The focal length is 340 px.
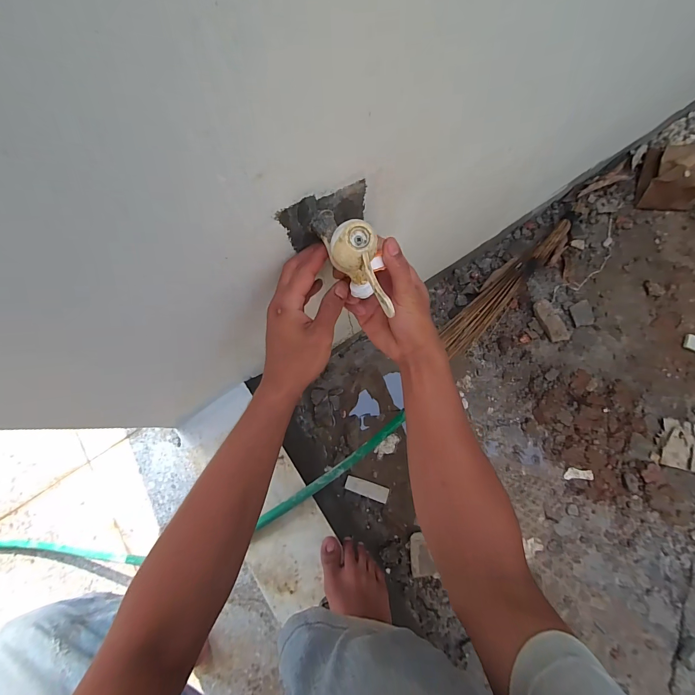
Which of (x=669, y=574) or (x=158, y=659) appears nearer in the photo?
(x=158, y=659)

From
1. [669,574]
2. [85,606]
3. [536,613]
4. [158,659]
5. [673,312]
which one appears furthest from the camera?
[673,312]

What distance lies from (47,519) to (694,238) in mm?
1758

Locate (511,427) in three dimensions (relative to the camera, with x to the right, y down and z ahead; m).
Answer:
(0.385, 0.187, 0.799)

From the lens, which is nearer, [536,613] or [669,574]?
[536,613]

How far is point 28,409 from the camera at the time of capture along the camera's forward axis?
0.389m

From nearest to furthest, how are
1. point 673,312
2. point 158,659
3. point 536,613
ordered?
1. point 158,659
2. point 536,613
3. point 673,312

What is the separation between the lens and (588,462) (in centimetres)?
76.2

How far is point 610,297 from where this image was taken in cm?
82.2

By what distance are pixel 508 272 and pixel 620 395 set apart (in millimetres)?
386

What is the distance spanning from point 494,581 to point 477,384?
546 millimetres

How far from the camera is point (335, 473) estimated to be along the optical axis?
0.599m

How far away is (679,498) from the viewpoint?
746 millimetres

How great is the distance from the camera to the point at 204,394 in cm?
61.0

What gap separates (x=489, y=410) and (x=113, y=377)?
2.455 ft

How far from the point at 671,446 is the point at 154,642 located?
984 mm

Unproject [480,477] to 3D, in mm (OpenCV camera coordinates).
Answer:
(140, 138, 361)

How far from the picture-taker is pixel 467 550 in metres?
0.343

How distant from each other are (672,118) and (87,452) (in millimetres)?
1781

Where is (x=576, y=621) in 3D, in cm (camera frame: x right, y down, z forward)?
(47.6, 57.2, 71.1)

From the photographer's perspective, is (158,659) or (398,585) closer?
(158,659)

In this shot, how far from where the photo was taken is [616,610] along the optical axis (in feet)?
2.328

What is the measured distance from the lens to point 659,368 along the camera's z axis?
2.620 feet
